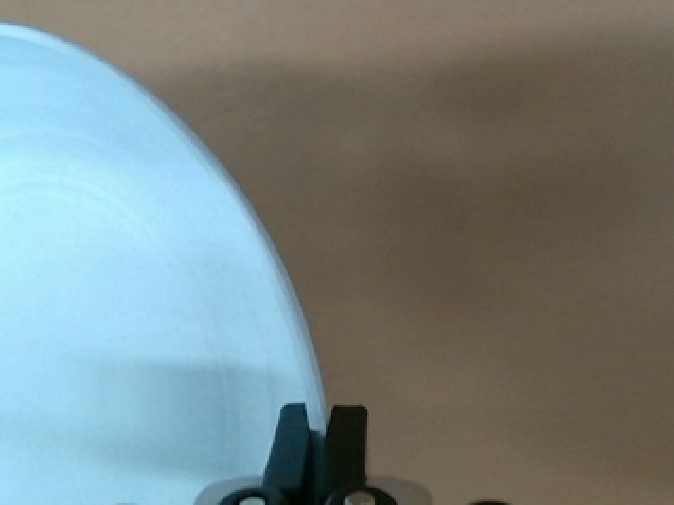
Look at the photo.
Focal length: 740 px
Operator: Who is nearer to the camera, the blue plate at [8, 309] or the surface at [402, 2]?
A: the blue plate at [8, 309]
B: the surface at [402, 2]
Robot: A: the blue plate at [8, 309]
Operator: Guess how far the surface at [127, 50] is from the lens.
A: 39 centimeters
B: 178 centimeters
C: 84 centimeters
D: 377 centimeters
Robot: A: 39 centimeters
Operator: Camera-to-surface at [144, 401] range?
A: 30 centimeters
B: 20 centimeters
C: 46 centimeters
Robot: B: 20 centimeters
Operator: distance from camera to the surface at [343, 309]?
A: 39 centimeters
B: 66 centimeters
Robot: A: 39 centimeters
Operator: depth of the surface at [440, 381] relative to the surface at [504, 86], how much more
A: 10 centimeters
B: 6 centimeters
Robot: B: 6 centimeters
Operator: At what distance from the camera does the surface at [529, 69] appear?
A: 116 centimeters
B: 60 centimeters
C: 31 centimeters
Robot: C: 31 centimeters
